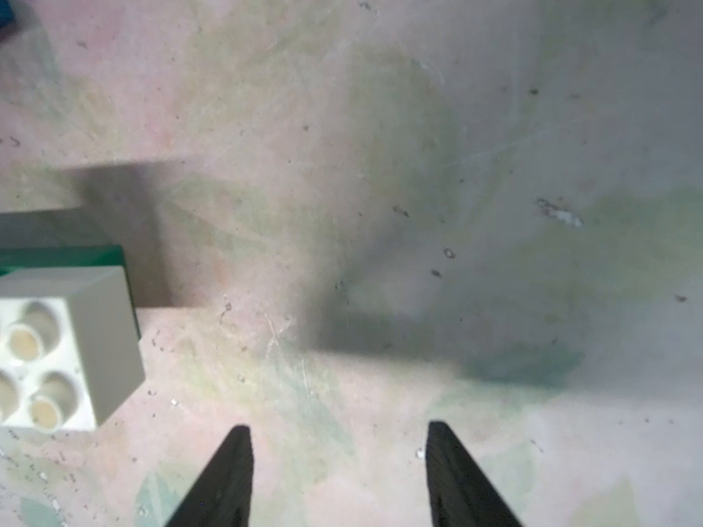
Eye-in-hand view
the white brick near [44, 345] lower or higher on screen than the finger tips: Higher.
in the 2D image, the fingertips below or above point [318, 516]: Above.
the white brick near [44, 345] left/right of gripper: Left.
